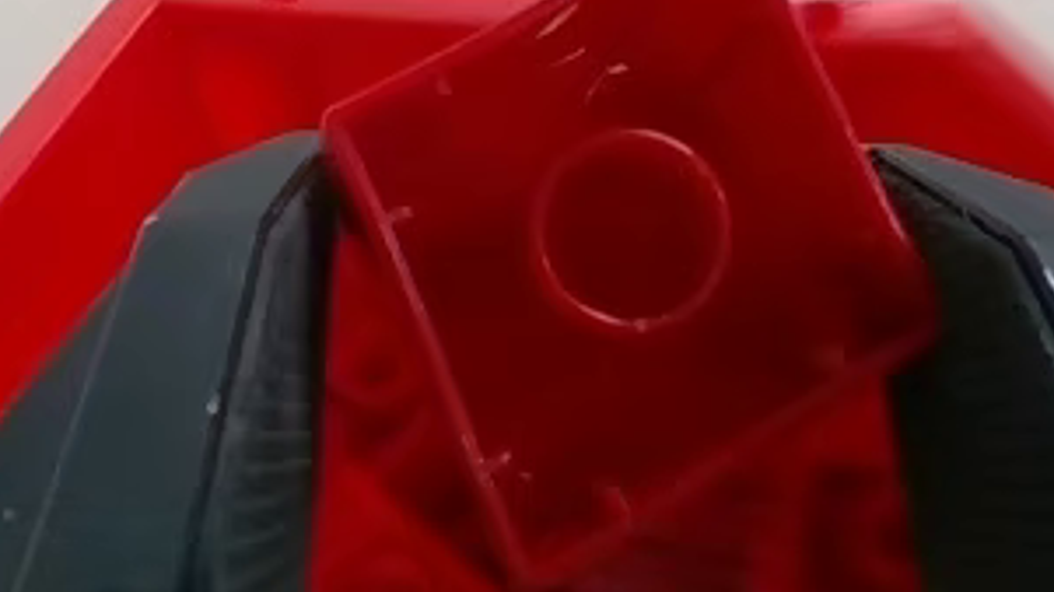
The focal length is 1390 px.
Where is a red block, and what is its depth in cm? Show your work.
Position in the image: (628, 218)
Edge pixels: (513, 18), (734, 459)
Span in the image = √((734 - 513)² + (459 - 18)²) = 493 px
Real span ≈ 3.3 cm
Depth = focal length × real span / span in the image = 1390 × 3.3 / 493 = 9.3 cm
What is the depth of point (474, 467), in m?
0.091
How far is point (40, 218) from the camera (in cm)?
22.3
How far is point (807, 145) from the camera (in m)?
0.091
